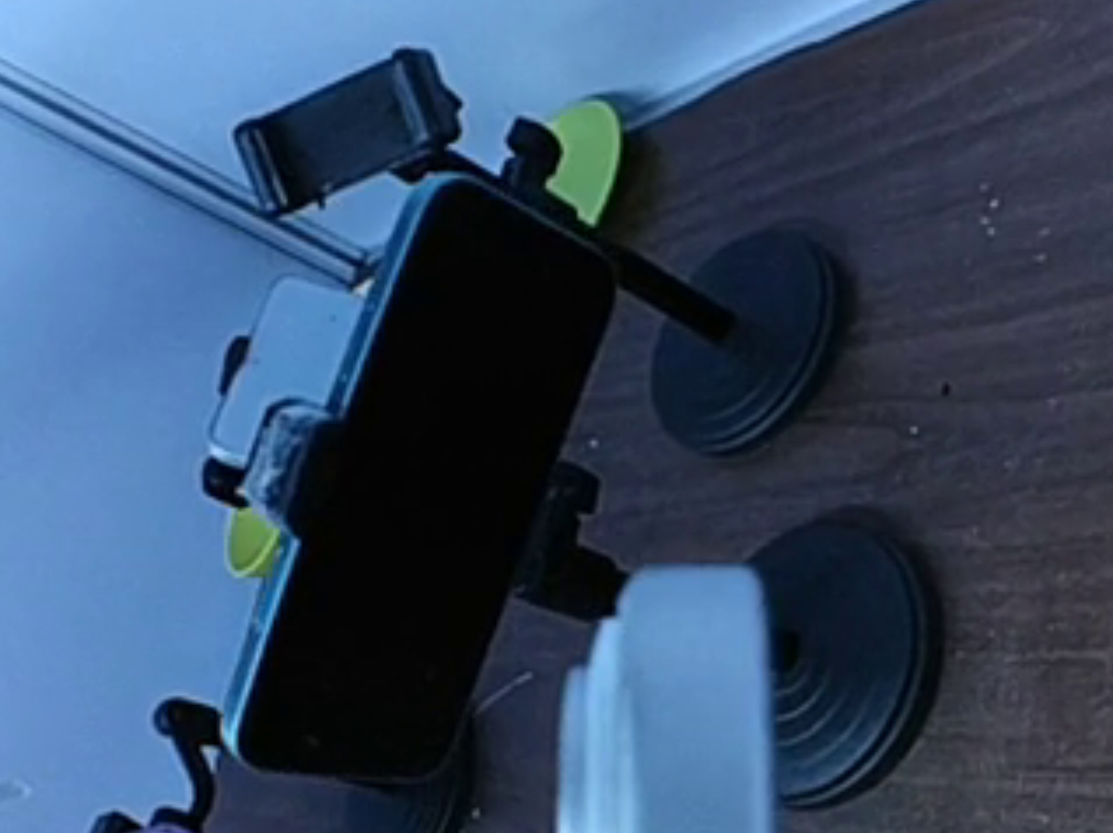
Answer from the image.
From end to end, how long is the dark phone at (481, 327), in meters? Number only. 0.145
Estimate how far from the lens the dark phone at (481, 327) is. Measure in meters. Number only. 0.275
